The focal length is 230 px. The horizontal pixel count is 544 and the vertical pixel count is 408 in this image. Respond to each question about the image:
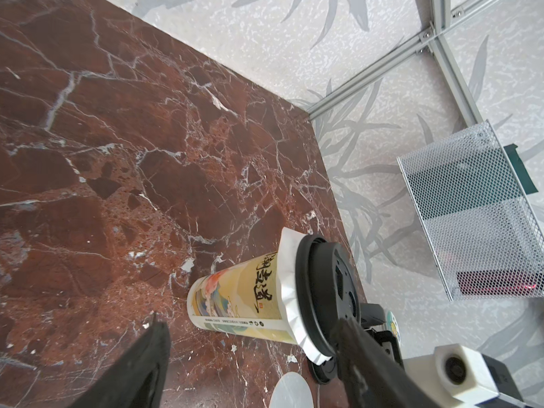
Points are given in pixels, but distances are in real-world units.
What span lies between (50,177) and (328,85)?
2.466 feet

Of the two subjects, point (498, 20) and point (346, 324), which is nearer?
point (346, 324)

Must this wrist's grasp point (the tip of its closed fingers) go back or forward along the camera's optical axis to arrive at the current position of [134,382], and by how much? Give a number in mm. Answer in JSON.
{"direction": "back", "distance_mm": 30}

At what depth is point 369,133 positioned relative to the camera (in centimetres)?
76.3

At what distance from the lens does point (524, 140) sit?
1.898 ft

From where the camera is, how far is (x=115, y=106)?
27.4cm

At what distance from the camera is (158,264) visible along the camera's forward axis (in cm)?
26.2

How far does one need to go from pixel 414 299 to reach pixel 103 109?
0.848 metres

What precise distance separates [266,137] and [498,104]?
567 millimetres

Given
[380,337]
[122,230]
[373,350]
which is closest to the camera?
[373,350]

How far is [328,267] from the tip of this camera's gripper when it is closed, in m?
0.096

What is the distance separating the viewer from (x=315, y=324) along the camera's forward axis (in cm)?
16.1

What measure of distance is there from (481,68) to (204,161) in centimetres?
71.8

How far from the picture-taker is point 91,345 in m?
0.194

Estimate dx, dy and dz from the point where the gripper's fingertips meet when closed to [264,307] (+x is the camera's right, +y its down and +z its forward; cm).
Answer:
(0.1, 3.0, 9.3)

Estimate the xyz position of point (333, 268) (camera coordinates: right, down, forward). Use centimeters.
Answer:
(4.6, 4.5, 17.8)

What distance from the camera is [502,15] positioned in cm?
58.6

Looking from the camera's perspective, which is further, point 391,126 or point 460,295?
point 391,126

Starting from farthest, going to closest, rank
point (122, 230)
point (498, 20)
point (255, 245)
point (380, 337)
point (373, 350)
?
point (498, 20)
point (255, 245)
point (380, 337)
point (122, 230)
point (373, 350)

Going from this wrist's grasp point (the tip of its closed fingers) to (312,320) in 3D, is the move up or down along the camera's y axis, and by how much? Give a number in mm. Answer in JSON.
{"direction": "down", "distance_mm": 25}

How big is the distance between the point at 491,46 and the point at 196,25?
696 millimetres

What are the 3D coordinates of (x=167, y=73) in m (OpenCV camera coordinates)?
(-0.171, -0.198, 0.358)

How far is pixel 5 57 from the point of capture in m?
0.201

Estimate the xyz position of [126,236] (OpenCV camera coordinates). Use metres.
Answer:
(-0.163, 0.034, 0.243)

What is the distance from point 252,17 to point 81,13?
0.296 meters

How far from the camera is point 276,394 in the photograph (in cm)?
34.4

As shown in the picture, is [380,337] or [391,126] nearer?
[380,337]
